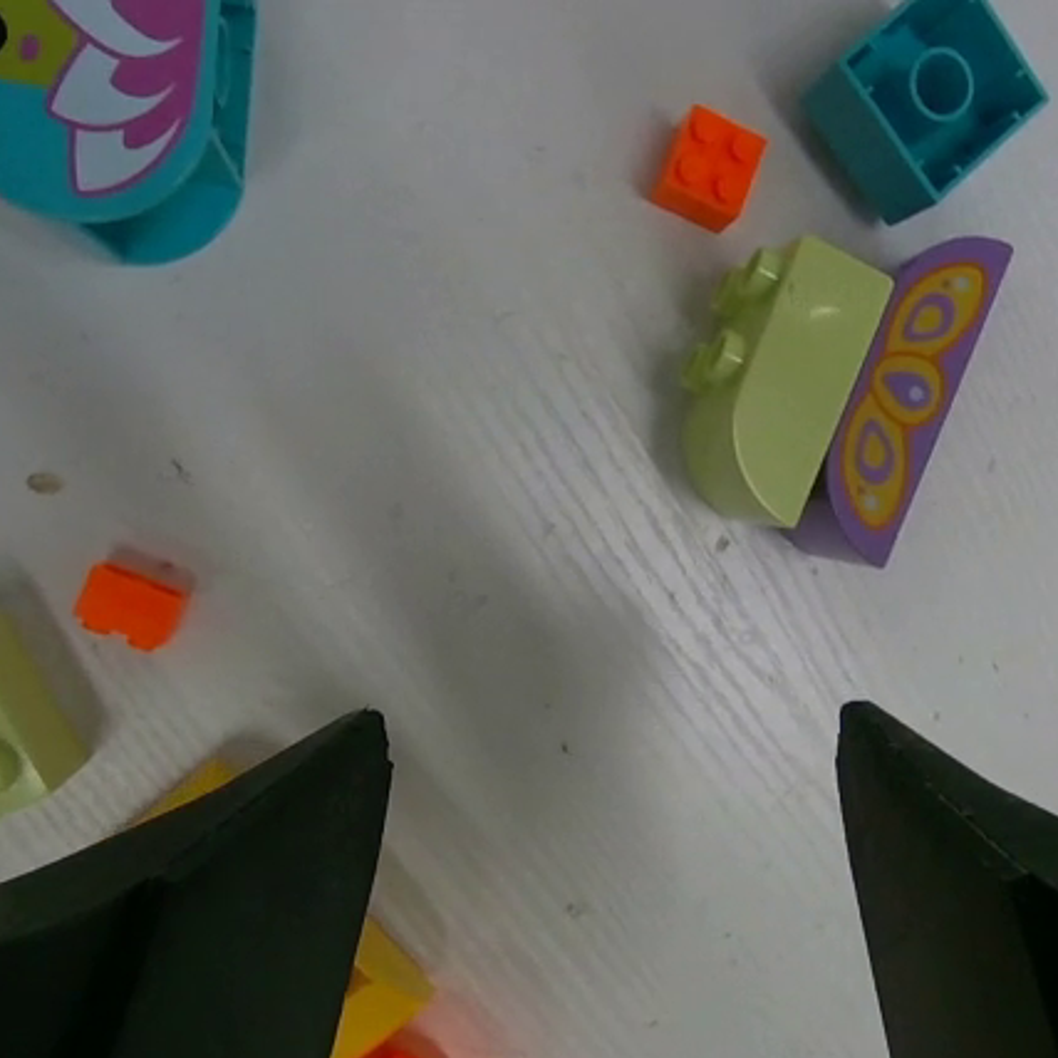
For the small orange brick at column 704, row 167, the width is 1.7 centimeters.
The distance from the camera to the purple butterfly brick at column 910, row 400 is 17.5 centimeters.
In the real scene, the small orange brick at column 704, row 167 and the purple butterfly brick at column 910, row 400 are separated by 5.7 centimeters, point to point.
The distance from the teal brick at column 927, row 100 to the lime curved brick at column 779, row 372 is 6.8 centimeters.
